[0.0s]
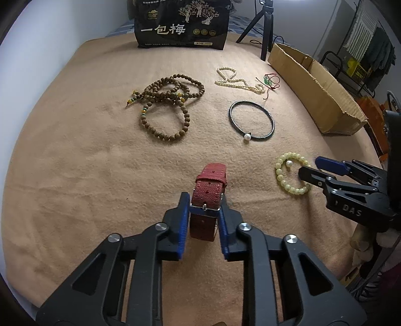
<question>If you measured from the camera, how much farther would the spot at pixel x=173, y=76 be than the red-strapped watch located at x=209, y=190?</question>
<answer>roughly 121 mm</answer>
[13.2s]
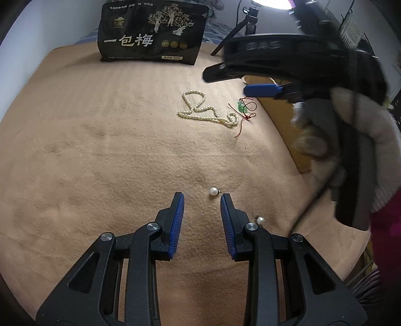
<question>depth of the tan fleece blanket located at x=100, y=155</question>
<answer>roughly 146 mm</answer>
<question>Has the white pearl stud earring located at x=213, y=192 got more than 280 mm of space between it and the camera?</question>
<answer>nope</answer>
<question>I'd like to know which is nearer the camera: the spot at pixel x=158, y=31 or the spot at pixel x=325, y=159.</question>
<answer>the spot at pixel x=325, y=159</answer>
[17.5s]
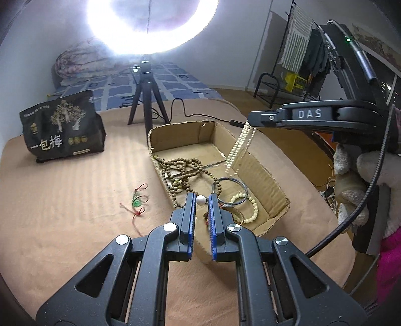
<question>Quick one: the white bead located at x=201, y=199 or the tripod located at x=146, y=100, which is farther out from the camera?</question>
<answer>the tripod</answer>
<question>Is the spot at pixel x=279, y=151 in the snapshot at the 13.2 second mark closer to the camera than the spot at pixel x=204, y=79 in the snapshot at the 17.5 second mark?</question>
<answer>yep</answer>
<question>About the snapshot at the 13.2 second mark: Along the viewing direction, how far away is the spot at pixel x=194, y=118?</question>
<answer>roughly 210 mm</answer>
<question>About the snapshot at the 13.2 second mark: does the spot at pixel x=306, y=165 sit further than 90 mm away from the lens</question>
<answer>yep</answer>
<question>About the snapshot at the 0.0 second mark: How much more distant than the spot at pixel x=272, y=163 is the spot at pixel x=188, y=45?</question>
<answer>roughly 144 mm</answer>
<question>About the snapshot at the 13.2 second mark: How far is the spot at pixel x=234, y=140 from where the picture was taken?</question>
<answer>roughly 208 mm</answer>
